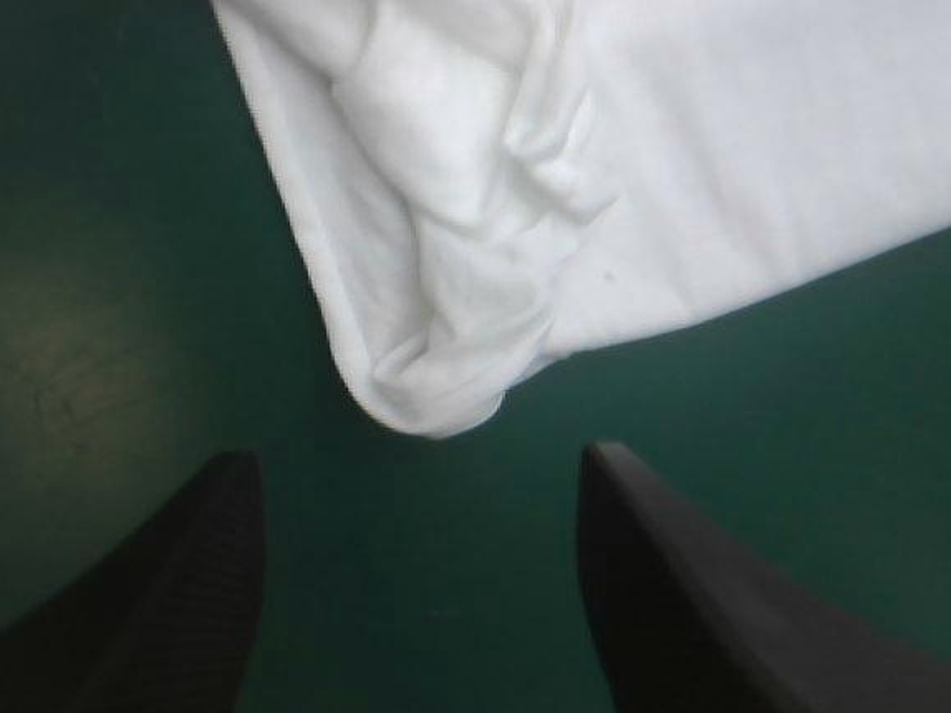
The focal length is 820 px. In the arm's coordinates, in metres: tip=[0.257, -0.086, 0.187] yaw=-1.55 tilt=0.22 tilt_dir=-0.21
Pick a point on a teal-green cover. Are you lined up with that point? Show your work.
Teal-green cover: at (42, 267)
Spot straight below the gripper: (399, 349)
Gap right in the picture ≈ -0.093 m
Gap up in the picture ≈ 0.026 m
Picture right, in the arm's axes = (cos(yaw), sin(yaw)) = (cos(-1.55), sin(-1.55)) = (0.021, -1.000)
Picture up, in the arm's axes = (-sin(yaw), cos(yaw)) = (1.000, 0.021)
Move = gap right × picture right + gap up × picture up = -0.093 × (0.021, -1.000) + 0.026 × (1.000, 0.021) = (0.024, 0.094) m
Target = tip + move = (0.257, -0.086) + (0.024, 0.094) = (0.281, 0.008) m
Distance to move = √(0.024² + 0.094²) = 0.097 m
Lined up (within 0.02 m)? 0.097 ≥ 0.02, so no
